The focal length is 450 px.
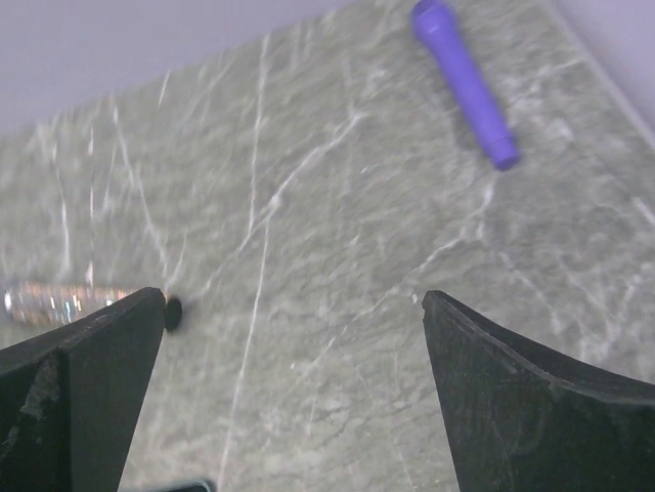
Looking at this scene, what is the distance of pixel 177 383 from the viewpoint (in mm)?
426

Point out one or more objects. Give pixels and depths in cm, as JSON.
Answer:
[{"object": "smooth purple microphone", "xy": [465, 82], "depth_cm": 47.0}]

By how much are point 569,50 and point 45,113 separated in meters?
0.70

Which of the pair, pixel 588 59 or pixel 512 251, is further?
pixel 588 59

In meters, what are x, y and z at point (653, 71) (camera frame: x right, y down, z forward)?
(0.323, -0.173, 0.450)

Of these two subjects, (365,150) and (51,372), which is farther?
(365,150)

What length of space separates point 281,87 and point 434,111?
0.642ft

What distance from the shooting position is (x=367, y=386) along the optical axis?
392 millimetres

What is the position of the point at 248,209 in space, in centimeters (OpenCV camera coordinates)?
(-8.9, -4.1, 49.5)

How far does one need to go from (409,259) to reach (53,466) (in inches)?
14.77

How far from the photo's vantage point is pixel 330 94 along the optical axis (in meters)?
0.54

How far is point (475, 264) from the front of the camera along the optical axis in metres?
0.42

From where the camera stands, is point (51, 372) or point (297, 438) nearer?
point (51, 372)

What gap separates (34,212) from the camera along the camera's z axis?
0.56 metres

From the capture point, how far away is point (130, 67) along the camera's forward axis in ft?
1.99

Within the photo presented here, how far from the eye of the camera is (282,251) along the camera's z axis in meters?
0.47

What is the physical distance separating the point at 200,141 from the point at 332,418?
36.5 centimetres

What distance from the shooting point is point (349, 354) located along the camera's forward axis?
406 mm
